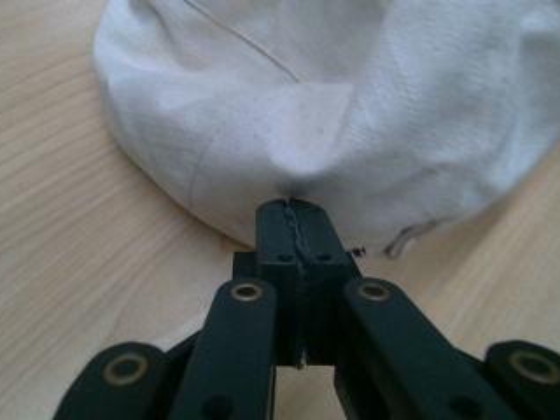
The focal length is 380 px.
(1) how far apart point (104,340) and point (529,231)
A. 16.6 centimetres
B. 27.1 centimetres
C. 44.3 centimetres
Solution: A. 16.6 centimetres
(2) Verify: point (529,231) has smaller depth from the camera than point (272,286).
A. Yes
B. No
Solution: B. No
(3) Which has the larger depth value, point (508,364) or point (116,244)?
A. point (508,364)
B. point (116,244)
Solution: B. point (116,244)
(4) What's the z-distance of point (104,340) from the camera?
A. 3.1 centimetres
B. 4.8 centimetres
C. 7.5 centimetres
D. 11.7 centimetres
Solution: D. 11.7 centimetres
